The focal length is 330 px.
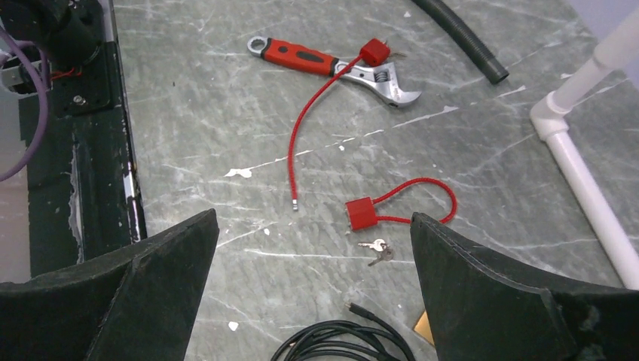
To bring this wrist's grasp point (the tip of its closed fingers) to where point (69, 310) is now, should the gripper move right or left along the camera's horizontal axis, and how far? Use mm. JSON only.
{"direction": "left", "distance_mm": 45}

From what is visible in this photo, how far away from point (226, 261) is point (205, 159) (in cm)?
13.4

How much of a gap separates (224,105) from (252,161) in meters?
0.093

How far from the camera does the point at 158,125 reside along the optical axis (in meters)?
0.431

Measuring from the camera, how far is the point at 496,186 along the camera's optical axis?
41.6cm

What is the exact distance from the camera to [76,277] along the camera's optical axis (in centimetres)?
7.5

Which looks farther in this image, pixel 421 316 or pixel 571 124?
pixel 571 124

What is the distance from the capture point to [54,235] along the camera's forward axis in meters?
0.372

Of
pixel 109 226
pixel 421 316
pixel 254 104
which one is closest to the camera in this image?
pixel 421 316

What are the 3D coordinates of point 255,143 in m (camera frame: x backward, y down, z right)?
(-0.426, -0.047, -0.092)

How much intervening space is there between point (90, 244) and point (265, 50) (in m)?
0.331

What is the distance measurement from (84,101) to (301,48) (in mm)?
297

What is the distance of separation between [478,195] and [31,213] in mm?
539

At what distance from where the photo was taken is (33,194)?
0.388 meters

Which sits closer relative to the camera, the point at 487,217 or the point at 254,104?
the point at 487,217

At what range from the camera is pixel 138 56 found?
0.470 metres

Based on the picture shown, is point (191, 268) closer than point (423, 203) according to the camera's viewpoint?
Yes

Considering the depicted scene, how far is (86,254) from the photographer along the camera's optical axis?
1.204 ft

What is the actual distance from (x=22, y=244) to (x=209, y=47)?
339mm

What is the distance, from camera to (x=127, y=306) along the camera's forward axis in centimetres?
8.3

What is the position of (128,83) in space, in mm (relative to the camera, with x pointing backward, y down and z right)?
(-453, -134, -275)

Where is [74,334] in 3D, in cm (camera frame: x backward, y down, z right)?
(-6.6, 3.2, -5.1)

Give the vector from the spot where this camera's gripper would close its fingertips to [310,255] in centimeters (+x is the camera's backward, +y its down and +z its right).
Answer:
(-22.8, 6.9, -1.2)

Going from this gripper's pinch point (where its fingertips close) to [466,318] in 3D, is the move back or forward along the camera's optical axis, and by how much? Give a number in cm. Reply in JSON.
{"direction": "back", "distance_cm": 5.9}

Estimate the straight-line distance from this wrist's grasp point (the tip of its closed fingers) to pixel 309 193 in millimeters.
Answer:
255

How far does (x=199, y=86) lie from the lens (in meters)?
0.454

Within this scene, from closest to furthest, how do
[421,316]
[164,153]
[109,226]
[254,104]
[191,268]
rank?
[191,268], [421,316], [109,226], [164,153], [254,104]
